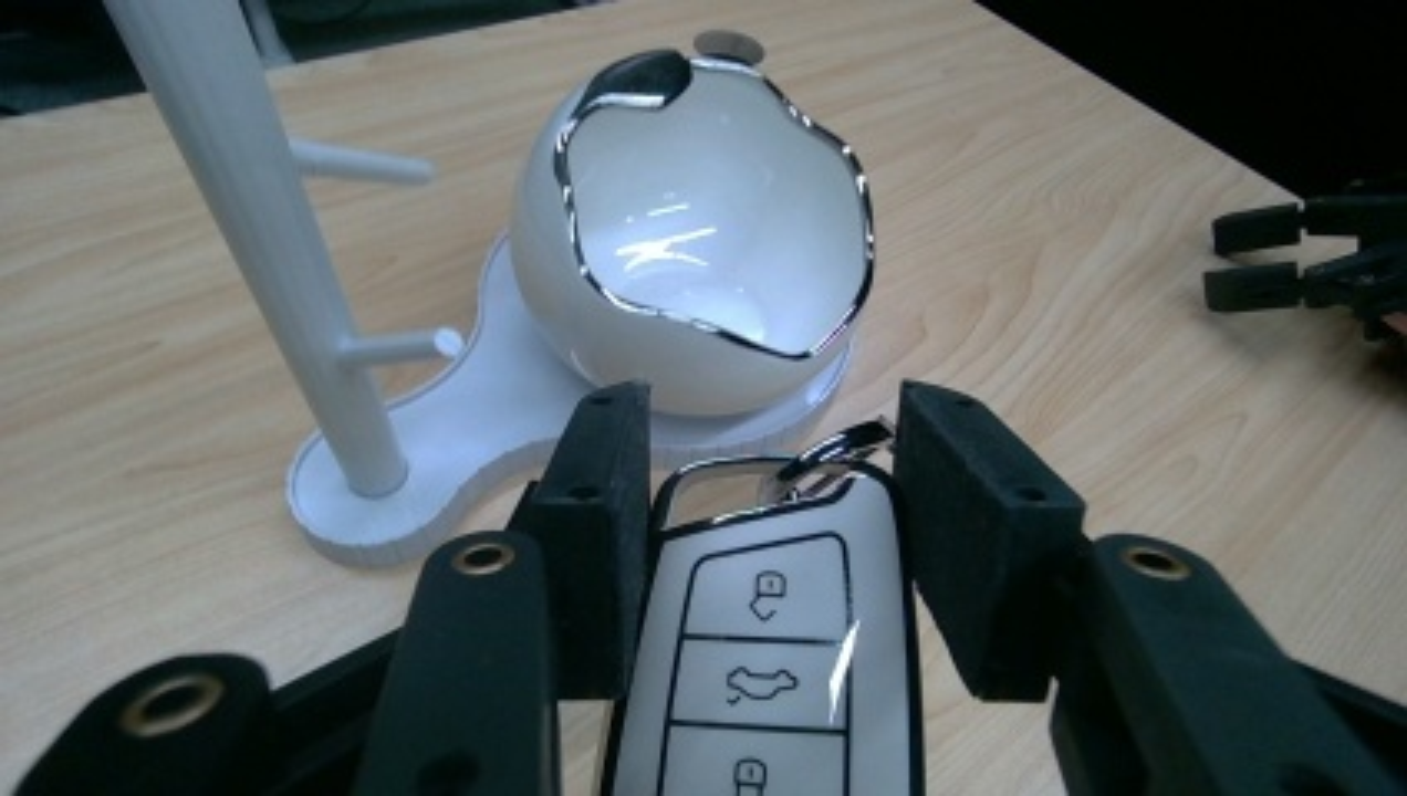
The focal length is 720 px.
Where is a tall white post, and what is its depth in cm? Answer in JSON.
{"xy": [184, 34], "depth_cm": 12.8}
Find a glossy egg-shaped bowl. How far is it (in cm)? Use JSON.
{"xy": [691, 233], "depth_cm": 30.4}
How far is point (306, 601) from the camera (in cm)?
23.5
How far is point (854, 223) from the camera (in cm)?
27.8
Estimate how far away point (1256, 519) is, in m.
0.31
